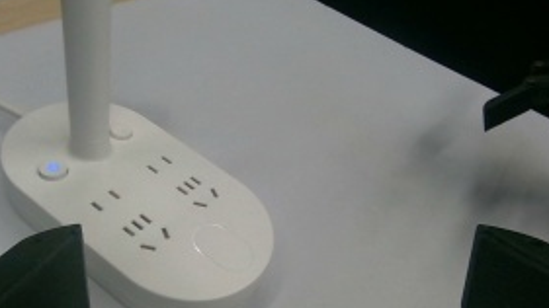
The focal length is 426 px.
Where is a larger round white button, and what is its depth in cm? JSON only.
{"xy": [217, 246], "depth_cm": 23.3}
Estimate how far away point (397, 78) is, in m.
0.487
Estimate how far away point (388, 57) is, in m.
0.518
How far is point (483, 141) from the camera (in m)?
0.441
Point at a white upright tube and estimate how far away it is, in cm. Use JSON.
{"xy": [86, 63], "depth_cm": 20.6}
